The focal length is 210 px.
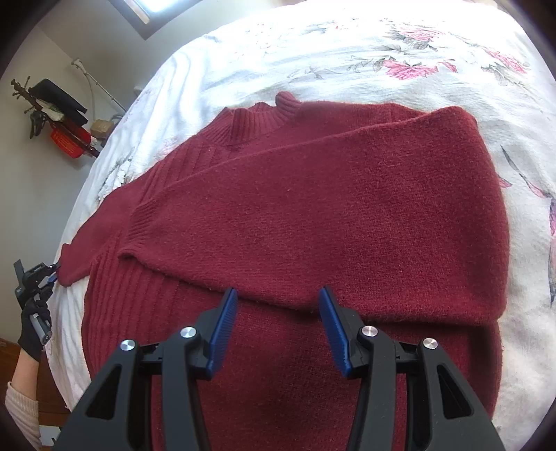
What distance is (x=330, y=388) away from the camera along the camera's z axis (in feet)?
0.32

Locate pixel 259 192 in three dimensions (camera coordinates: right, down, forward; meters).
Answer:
(-0.016, -0.036, 0.175)

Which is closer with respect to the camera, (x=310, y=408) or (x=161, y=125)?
(x=310, y=408)

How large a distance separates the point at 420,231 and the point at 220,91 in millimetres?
434

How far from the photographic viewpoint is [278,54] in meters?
0.34

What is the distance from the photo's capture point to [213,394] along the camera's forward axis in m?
0.12

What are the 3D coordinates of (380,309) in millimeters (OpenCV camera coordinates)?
(57, 41, 105)

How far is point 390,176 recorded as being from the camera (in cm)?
13.4

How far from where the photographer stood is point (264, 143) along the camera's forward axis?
0.688 ft

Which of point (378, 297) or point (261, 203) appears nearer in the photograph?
point (378, 297)

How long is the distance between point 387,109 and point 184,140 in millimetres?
308

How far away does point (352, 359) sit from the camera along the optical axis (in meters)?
0.06

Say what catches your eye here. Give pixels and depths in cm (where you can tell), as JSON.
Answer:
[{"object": "dark red knit sweater", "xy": [330, 215], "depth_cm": 14.7}, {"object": "white floral bedspread", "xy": [348, 45]}]

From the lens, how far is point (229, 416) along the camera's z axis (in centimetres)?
10.8

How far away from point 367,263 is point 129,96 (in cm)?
273.3

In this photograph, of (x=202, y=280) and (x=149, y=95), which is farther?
(x=149, y=95)

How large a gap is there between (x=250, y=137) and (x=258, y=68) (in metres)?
0.26

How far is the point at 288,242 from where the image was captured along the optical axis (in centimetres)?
15.1
